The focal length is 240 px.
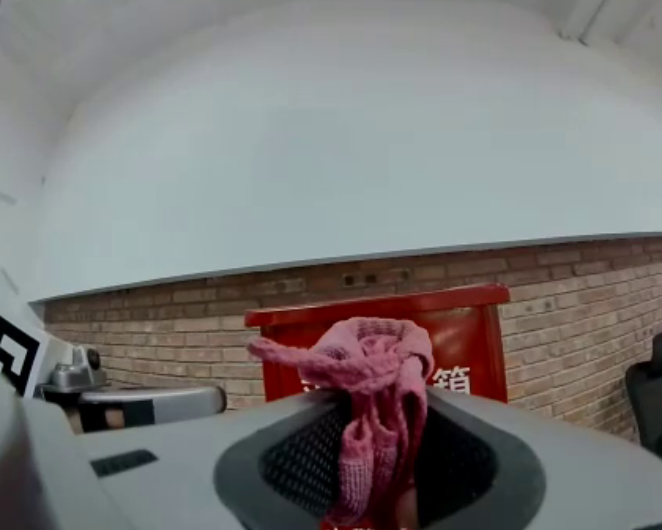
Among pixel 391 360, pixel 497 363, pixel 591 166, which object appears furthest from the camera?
pixel 591 166

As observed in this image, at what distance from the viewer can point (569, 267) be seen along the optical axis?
0.643 metres

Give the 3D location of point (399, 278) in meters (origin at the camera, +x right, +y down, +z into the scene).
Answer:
(0.231, 0.046, 0.785)

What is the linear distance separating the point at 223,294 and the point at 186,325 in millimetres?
219

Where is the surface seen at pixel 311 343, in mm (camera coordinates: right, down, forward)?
(-28, 103, 314)

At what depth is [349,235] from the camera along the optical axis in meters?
0.712

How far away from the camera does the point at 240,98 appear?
0.928 metres

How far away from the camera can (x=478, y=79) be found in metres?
0.738

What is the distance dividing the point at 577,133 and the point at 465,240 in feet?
2.659

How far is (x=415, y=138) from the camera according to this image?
733 mm

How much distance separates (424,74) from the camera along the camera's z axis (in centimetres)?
78.4

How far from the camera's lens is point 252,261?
76.0 cm

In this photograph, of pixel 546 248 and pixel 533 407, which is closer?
pixel 533 407

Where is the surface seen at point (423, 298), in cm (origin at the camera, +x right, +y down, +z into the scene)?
(11.1, 4.2, 27.2)

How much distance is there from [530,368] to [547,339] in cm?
12.7

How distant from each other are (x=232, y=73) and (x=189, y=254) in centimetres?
89.9

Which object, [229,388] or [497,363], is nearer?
[497,363]

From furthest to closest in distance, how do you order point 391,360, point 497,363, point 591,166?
point 591,166
point 497,363
point 391,360

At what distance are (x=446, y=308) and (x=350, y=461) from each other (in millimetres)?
229

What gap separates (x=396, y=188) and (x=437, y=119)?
0.343 metres

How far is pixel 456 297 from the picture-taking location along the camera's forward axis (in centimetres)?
25.9

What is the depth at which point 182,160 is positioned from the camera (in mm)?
919

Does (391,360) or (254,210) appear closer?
(391,360)
